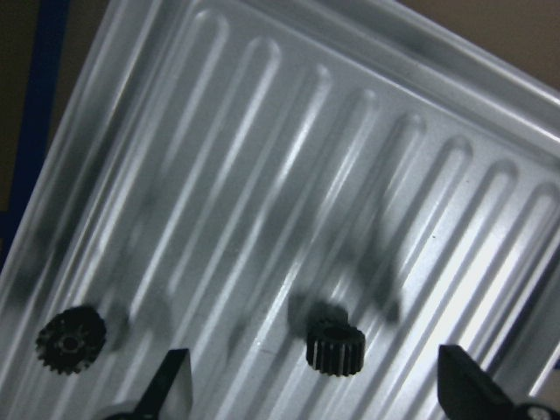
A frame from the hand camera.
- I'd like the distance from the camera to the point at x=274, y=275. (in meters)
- 0.156 m
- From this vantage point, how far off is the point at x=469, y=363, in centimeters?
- 12.8 cm
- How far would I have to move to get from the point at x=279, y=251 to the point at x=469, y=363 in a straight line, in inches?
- 2.9 in
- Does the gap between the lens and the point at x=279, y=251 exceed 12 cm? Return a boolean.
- true
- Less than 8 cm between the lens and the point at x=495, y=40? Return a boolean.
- false
